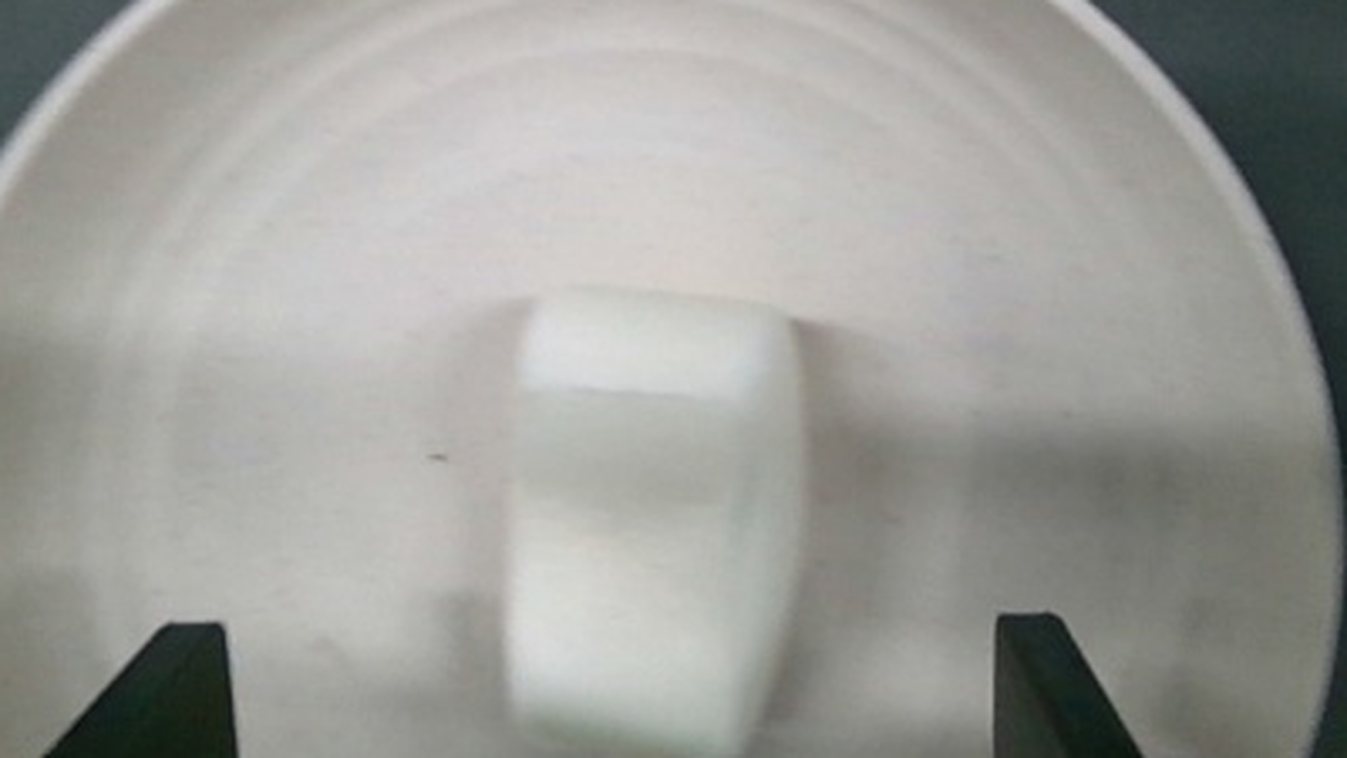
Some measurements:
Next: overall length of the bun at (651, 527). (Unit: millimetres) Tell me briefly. Tip to tip, the bun at (651, 527) measures about 70 mm.
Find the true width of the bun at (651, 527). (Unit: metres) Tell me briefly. The real-world width of the bun at (651, 527) is close to 0.046 m.
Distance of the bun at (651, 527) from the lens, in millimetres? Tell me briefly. The camera sees the bun at (651, 527) at a depth of 198 mm.
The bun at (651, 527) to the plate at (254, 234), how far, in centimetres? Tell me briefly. Between the bun at (651, 527) and the plate at (254, 234), the distance is 7.4 cm.
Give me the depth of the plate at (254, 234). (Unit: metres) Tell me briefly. The camera sees the plate at (254, 234) at a depth of 0.193 m.
